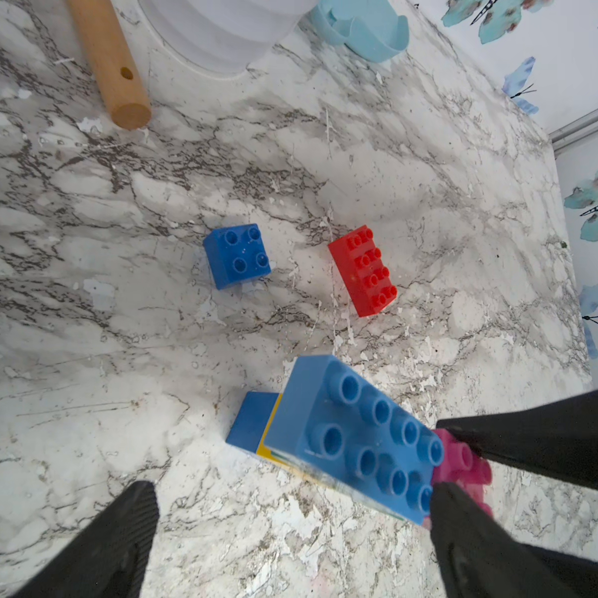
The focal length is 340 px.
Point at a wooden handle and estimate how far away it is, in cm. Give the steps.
Position in the image: (102, 36)
Opposite edges: (92, 68), (130, 53)
Size in pixels = √((130 − 92)² + (68 − 53)²) = 41 px
Actual size ≈ 2.1 cm
Depth = focal length × actual size ÷ size in pixels = 340 × 2.1 ÷ 41 = 17.4 cm
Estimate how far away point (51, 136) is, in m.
0.178
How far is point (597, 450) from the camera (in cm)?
9.7
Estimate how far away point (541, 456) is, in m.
0.111
